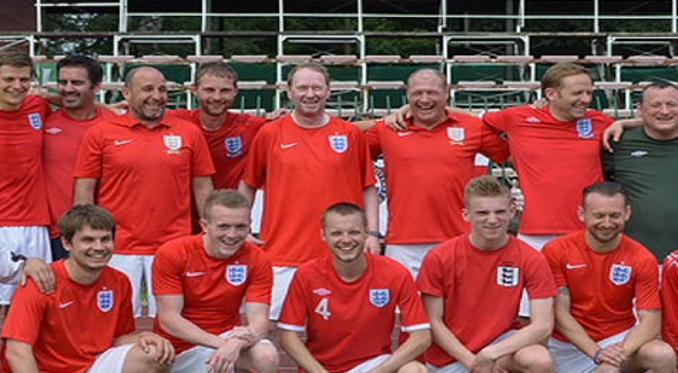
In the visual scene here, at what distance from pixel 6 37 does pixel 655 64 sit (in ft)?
31.9

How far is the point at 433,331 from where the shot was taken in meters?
6.58

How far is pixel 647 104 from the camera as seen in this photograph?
23.8 feet

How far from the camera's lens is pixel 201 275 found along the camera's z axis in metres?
6.65

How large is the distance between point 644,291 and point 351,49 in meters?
15.9

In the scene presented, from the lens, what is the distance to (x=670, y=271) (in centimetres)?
659

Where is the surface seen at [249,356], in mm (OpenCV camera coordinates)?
(-447, 856, 6515)

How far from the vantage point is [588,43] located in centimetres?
2339

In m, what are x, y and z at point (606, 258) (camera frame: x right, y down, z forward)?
(1.38, 0.37, 6.67)

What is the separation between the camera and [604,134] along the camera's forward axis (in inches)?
290

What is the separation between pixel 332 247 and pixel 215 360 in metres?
0.80

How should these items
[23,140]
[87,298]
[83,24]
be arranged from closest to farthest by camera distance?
[87,298], [23,140], [83,24]

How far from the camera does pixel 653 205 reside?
7.31 metres

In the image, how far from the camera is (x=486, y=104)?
18.2 m

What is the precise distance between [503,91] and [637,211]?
11.5m

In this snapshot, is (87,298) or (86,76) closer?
(87,298)

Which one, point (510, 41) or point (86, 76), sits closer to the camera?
point (86, 76)

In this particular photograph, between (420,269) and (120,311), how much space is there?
1529 millimetres

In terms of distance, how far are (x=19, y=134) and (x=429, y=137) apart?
235cm

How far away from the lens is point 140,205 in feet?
24.1

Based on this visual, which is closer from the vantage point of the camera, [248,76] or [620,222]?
[620,222]

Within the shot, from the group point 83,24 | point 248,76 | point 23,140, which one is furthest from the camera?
point 83,24

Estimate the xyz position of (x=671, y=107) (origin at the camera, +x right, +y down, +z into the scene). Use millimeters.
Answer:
(1865, -444, 7225)
